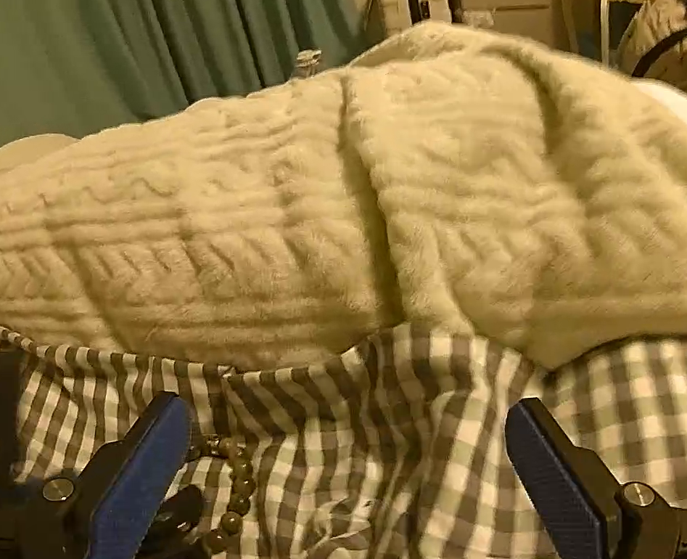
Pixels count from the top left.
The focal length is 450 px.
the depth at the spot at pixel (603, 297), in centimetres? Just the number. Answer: 17.1
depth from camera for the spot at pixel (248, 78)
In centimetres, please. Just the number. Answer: 203.0
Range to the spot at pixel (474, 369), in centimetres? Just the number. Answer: 18.2
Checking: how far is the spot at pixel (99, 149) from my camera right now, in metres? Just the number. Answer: 0.274
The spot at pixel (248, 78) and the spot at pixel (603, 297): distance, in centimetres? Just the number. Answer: 219.2
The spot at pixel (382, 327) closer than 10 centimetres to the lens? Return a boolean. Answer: False
